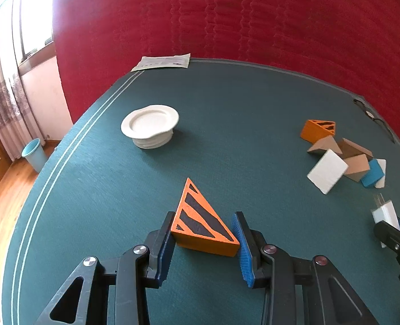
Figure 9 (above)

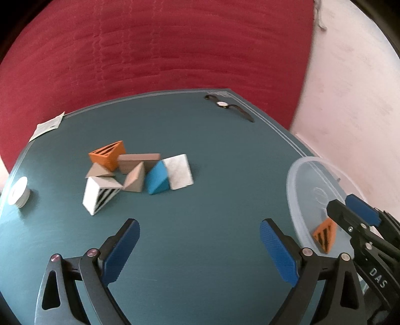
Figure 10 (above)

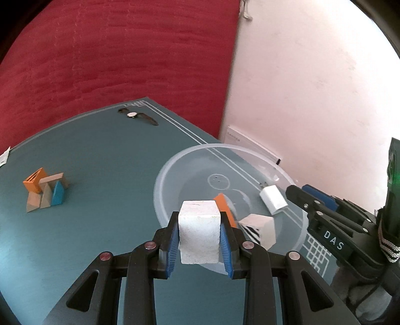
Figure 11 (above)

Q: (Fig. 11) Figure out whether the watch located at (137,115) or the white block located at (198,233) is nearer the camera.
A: white block
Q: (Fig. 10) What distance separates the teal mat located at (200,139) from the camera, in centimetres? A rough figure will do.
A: 28
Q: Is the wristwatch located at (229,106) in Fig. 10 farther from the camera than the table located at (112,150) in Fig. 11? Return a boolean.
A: True
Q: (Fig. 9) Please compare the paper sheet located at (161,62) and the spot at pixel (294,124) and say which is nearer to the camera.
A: spot at pixel (294,124)
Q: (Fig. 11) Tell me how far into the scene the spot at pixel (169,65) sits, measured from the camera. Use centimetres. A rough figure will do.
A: 53
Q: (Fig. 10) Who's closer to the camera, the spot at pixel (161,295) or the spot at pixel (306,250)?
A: spot at pixel (306,250)
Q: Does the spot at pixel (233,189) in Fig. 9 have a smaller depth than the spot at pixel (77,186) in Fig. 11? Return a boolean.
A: True
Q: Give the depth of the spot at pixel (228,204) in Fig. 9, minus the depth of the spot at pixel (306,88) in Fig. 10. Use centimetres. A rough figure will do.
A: -49
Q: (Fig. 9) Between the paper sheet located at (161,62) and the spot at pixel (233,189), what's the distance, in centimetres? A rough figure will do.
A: 40
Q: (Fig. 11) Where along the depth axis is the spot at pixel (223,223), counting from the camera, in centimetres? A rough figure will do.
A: 11
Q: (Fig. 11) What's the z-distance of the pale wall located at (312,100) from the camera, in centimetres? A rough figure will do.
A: 49
